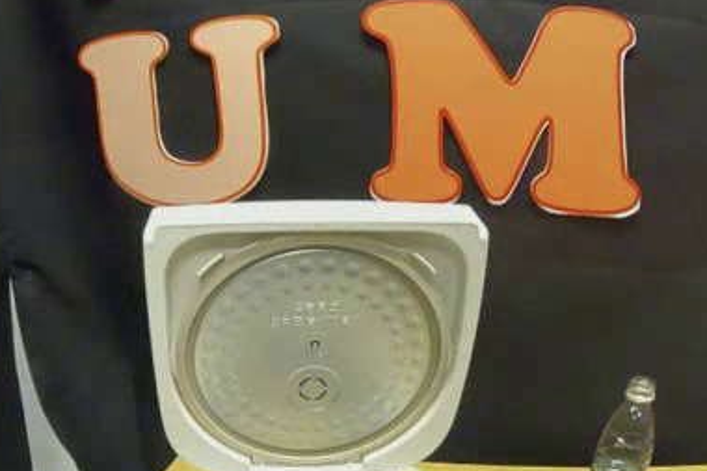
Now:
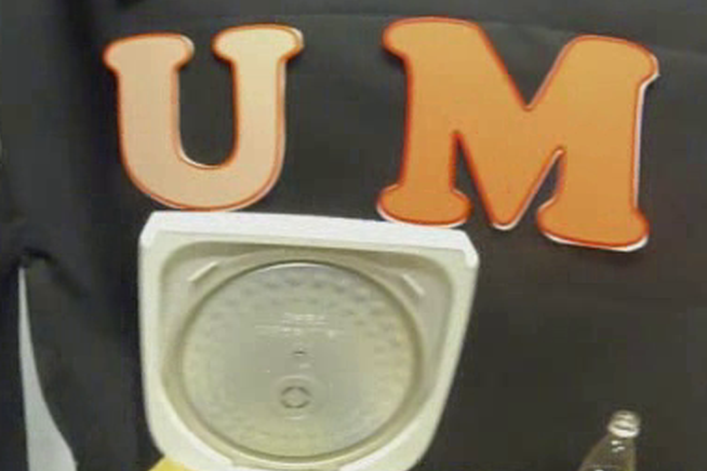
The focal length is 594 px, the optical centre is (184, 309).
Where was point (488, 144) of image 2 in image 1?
[475, 120]
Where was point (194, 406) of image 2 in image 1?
[208, 406]
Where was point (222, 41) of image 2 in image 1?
[198, 35]
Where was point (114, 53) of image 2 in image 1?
[88, 54]
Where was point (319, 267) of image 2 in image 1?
[328, 251]
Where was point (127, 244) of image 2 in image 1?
[122, 246]
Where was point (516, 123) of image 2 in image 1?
[501, 98]
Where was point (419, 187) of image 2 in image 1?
[409, 167]
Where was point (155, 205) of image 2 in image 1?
[144, 204]
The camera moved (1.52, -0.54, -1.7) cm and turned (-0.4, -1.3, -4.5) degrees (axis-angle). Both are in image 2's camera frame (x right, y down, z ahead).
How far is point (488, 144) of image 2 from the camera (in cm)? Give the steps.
Same point in image 1: (475, 120)
Lens distortion: too large to triangulate
Estimated depth: about 65.3 cm
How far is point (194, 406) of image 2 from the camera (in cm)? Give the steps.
Same point in image 1: (208, 406)
Lens distortion: too large to triangulate
Estimated depth: about 48.7 cm
